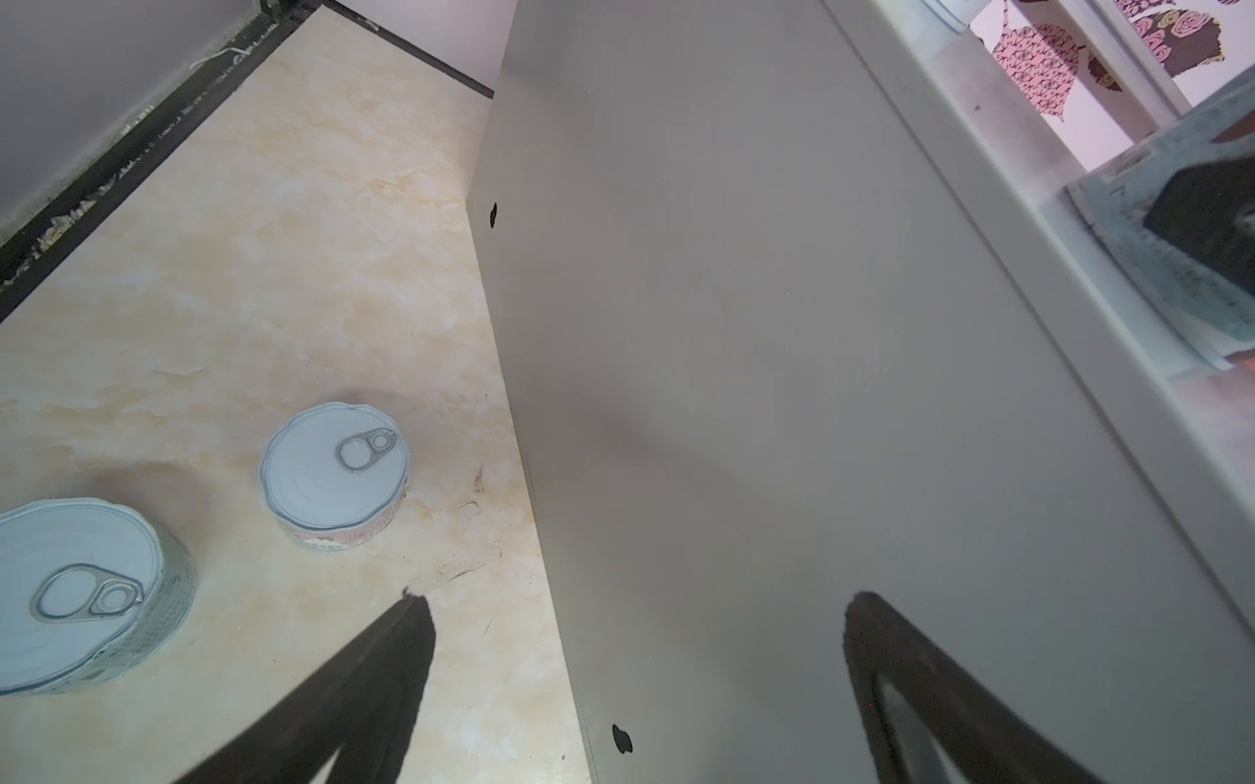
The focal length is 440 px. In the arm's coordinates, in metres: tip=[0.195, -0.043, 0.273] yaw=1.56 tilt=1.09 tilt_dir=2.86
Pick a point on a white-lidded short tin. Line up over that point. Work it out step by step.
White-lidded short tin: pixel (333, 469)
Where the gripper would land: (451, 655)
Offset right in the picture: about -0.092 m
Offset up in the picture: about 0.088 m
Picture right, in the arm's axes = (cos(yaw), sin(yaw)) = (cos(1.56), sin(1.56)) = (0.011, 1.000)
Picture up, in the arm's axes = (-sin(yaw), cos(yaw)) = (-1.000, 0.011)
Move = offset right * picture right + offset up * picture up = -0.092 * (0.011, 1.000) + 0.088 * (-1.000, 0.011) = (-0.089, -0.091) m
Target = tip + move = (0.195, -0.043) + (-0.089, -0.091) = (0.106, -0.134) m
Length of the move = sqrt((-0.089)^2 + (-0.091)^2) = 0.127 m
Already lined up (within 0.02 m)? 0.127 >= 0.02, so no
